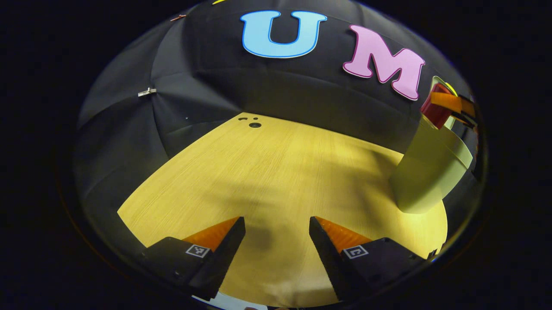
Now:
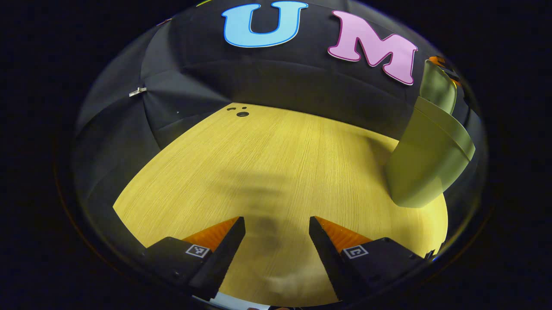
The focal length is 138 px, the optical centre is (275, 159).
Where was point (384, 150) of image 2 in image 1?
[390, 163]
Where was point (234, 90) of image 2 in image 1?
[247, 100]
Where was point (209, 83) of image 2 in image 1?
[221, 90]
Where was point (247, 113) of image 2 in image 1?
[260, 125]
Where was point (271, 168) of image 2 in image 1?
[290, 179]
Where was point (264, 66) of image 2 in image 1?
[280, 78]
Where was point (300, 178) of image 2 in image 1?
[317, 189]
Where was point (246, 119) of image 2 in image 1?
[259, 131]
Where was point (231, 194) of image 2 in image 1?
[254, 205]
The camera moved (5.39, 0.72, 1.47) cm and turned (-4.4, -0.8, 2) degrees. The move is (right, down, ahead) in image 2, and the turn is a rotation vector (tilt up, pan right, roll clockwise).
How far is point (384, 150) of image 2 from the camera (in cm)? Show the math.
Same point in image 1: (390, 163)
Lens distortion: too large to triangulate
Estimated depth ≈ 42.0 cm
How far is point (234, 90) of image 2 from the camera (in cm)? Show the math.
Same point in image 1: (247, 100)
Lens distortion: too large to triangulate
Estimated depth ≈ 54.8 cm
